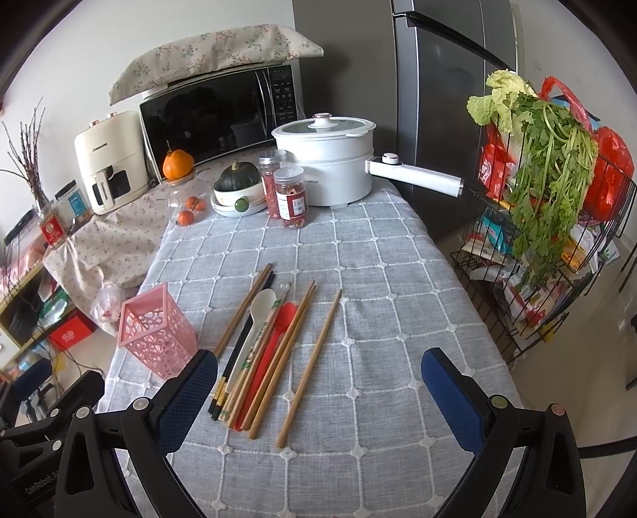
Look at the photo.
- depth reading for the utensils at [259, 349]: 28.9 centimetres
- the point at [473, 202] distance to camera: 94.1 centimetres
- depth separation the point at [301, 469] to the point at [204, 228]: 36.8 centimetres
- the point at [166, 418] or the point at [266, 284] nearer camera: the point at [166, 418]
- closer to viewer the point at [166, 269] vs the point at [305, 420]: the point at [305, 420]
